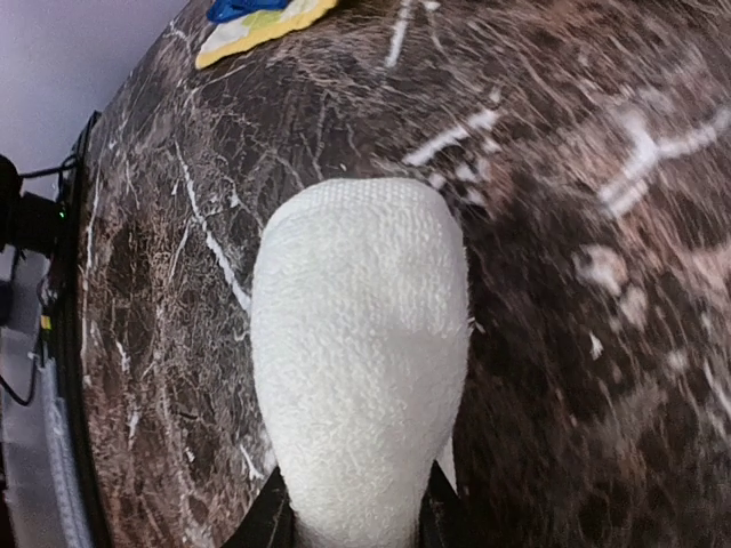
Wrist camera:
Looking through the camera, point (369,175) is about 15.0 cm away.
In the comparison between point (264,58) and point (644,311), the closer to the camera is point (644,311).
Comparing how far point (410,218) and point (529,210) are from the camera, the farther is point (529,210).
By my estimate, point (343,166) is 15.8 cm from the camera.
Relative to the camera, point (323,248) sits at a depth of 7.6 cm.
